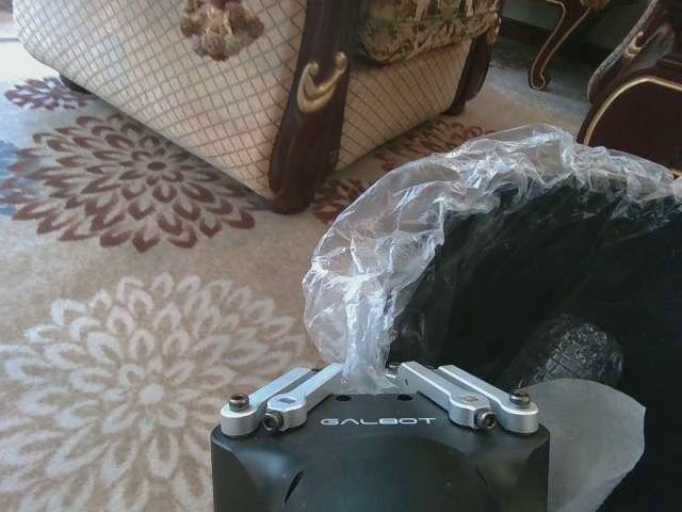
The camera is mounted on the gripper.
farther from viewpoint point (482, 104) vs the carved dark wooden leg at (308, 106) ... point (482, 104)
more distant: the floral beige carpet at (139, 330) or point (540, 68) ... point (540, 68)
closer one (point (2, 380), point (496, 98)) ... point (2, 380)
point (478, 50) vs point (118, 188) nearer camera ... point (118, 188)
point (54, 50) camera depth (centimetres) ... 100.3
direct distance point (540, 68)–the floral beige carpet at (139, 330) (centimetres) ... 187.0
